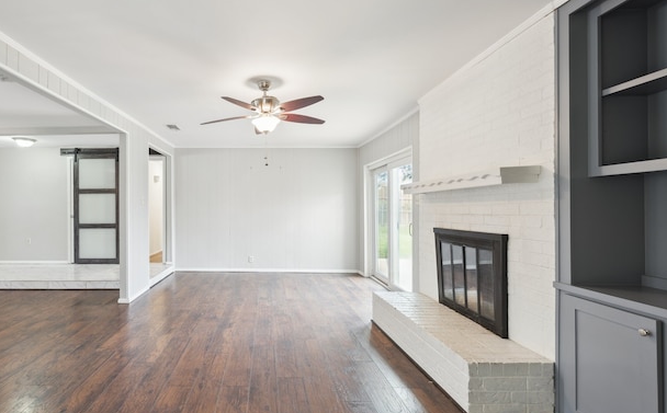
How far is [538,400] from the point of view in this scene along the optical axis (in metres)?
2.27

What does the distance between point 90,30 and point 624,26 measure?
3335mm

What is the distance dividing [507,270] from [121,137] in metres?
4.90

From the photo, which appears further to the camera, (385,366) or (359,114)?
(359,114)

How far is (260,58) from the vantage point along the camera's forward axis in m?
2.99

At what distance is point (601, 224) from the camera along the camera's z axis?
2146mm

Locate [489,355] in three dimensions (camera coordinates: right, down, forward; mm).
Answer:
(1001, 956, 2361)

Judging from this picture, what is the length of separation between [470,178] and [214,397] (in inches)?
94.8

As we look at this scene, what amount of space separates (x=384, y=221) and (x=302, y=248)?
1834 mm

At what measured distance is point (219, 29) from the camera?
2.50 m

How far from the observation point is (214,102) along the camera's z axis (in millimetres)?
4198

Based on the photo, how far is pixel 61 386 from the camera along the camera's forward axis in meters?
2.65

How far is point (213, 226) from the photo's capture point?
7.22m

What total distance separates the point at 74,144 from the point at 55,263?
8.01 feet

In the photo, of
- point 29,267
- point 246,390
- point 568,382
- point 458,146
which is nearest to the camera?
point 568,382

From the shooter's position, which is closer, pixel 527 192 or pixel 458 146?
pixel 527 192

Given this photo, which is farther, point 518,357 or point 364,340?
point 364,340

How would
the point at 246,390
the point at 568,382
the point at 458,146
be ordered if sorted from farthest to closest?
the point at 458,146
the point at 246,390
the point at 568,382

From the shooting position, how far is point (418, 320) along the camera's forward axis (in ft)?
10.1

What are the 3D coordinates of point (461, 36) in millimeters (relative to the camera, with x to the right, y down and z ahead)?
(930, -1239, 2689)

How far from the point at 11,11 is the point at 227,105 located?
2210 mm

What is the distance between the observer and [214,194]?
7.22m

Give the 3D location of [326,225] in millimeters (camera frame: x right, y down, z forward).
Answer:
(-145, 372, 7306)
